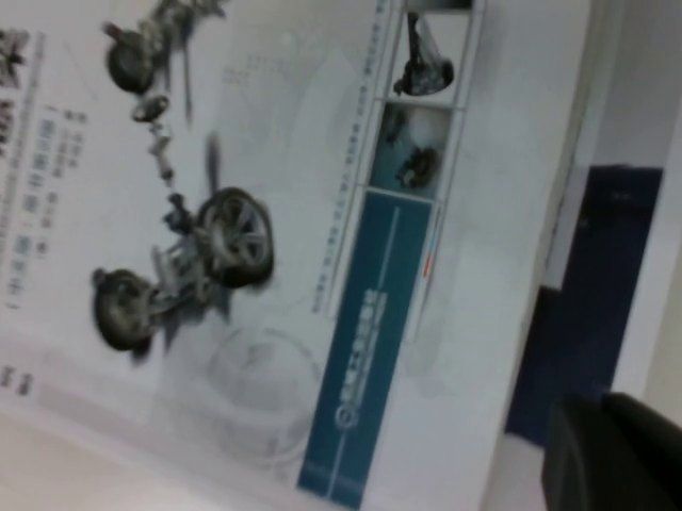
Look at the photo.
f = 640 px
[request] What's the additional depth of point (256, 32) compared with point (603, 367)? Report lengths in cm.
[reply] about 3.6 cm
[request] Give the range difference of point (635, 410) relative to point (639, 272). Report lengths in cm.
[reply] about -7.7 cm
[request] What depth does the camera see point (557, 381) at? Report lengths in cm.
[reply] about 19.3 cm
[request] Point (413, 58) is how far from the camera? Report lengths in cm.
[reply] about 20.3 cm
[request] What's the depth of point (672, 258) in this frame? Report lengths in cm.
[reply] about 18.1 cm
